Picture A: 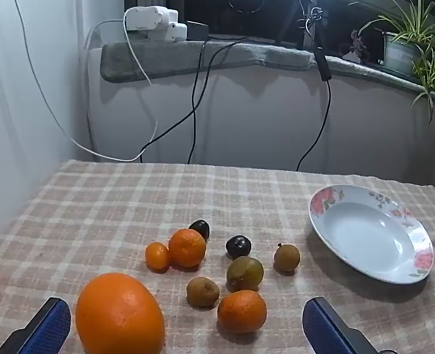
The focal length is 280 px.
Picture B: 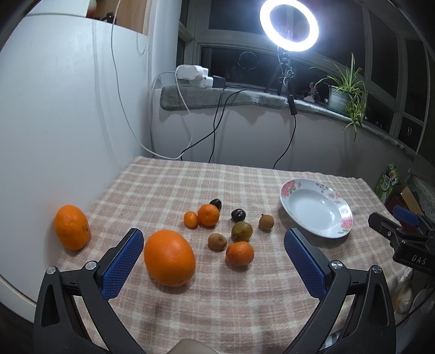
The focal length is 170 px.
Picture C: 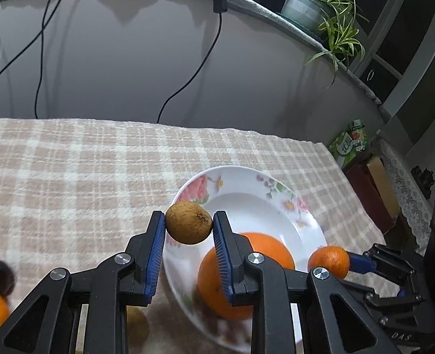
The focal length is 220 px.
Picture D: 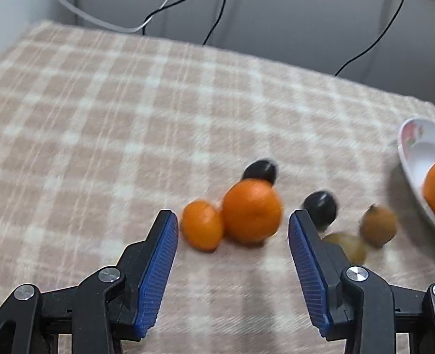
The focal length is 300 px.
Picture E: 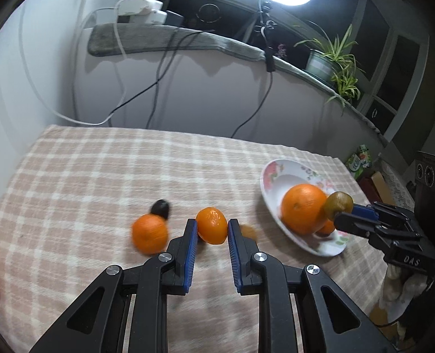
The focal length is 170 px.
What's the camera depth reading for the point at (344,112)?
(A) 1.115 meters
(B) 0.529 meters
(B) 0.529 meters
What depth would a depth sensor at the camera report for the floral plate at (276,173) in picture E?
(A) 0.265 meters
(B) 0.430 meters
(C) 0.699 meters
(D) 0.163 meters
(A) 0.265 meters
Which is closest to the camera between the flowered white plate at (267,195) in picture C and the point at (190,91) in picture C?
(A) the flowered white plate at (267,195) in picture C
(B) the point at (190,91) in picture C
(A) the flowered white plate at (267,195) in picture C
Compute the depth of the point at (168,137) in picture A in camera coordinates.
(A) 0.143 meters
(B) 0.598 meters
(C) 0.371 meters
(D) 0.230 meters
(B) 0.598 meters
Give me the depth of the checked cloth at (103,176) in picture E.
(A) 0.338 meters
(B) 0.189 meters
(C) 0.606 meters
(B) 0.189 meters
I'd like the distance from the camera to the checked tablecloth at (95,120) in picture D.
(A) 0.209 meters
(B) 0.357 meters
(A) 0.209 meters
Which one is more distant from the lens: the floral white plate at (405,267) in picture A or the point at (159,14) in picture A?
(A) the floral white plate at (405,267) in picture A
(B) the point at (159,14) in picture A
(B) the point at (159,14) in picture A
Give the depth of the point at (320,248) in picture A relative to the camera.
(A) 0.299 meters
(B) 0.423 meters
(A) 0.299 meters
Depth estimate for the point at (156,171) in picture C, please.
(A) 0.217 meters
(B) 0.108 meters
(A) 0.217 meters
